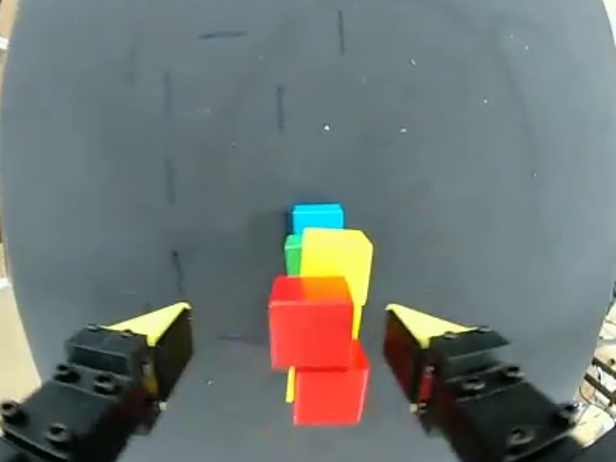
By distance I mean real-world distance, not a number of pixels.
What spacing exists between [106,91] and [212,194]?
0.125 metres

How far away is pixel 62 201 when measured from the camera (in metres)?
0.220

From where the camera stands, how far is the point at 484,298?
0.244 m

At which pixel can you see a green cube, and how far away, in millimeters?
(291, 257), 171 millimeters

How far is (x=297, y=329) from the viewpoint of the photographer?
0.115 m

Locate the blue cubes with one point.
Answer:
[317, 220]

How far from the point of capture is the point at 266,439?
0.270 m

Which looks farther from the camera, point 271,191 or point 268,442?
point 268,442

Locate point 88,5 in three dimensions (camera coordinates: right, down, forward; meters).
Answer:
(-0.196, -0.196, 0.185)

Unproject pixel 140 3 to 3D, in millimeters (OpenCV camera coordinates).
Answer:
(-136, -182, 189)

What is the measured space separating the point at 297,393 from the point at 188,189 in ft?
0.529

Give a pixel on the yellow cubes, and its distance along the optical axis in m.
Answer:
(337, 260), 0.142 m

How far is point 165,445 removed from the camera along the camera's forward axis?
0.274 m

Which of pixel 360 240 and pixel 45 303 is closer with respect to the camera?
pixel 360 240

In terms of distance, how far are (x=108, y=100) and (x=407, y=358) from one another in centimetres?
26.1

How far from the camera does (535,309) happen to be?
24.9 cm

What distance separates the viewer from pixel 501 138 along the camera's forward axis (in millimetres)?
217

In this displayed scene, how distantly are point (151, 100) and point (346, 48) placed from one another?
5.91 inches

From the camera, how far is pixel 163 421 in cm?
26.6

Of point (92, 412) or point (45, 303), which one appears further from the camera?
point (45, 303)
